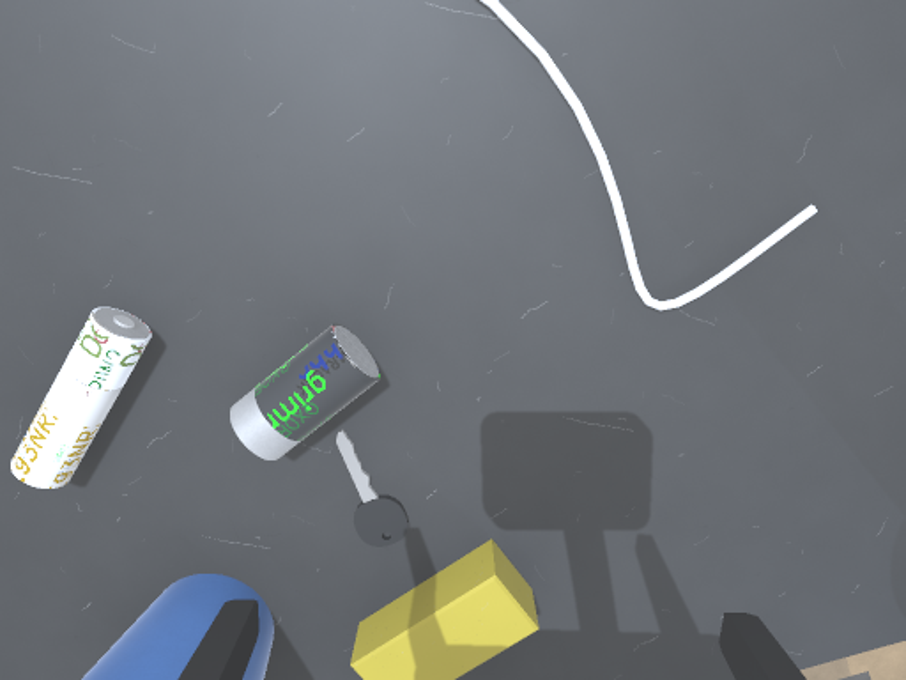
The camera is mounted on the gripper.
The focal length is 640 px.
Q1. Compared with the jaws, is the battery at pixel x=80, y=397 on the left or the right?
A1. left

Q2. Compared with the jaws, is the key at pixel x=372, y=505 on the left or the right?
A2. left

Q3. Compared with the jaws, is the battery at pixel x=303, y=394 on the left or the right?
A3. left

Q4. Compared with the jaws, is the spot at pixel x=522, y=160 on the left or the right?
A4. right

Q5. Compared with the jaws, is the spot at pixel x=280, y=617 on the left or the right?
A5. left

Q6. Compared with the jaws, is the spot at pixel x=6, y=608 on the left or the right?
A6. left

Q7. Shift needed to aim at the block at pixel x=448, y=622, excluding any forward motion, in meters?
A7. 0.008 to the left / 0.089 down

